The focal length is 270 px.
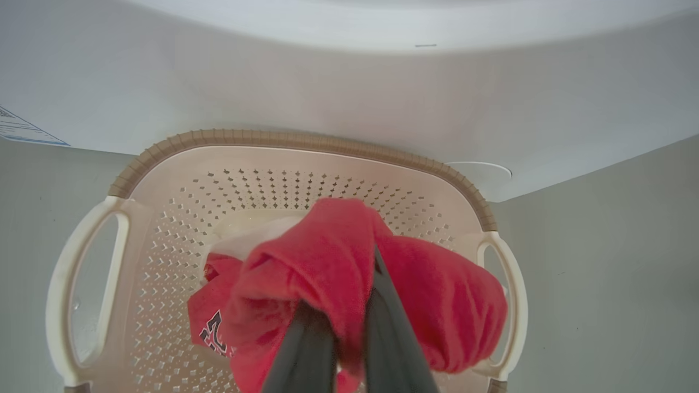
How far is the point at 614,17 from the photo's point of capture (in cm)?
13.0

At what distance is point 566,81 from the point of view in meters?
0.180

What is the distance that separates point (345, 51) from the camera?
0.162 meters

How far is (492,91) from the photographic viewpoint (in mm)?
195

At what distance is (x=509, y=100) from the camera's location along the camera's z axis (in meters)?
0.205

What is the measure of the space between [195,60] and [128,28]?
38 mm

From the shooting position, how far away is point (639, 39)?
0.141 m

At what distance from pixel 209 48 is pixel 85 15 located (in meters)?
0.066

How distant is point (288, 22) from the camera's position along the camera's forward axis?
0.147 m

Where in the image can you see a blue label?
(22, 129)

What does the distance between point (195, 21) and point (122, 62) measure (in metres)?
0.075

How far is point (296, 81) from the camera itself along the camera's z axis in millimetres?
191

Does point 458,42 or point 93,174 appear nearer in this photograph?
point 458,42

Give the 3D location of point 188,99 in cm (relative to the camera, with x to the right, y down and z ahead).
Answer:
(-13.3, -9.1, 21.0)

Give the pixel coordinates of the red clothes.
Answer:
(327,256)

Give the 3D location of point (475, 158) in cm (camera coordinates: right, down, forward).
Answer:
(14.2, -6.2, 30.8)

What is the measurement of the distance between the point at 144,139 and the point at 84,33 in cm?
9.4

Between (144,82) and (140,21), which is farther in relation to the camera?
(144,82)
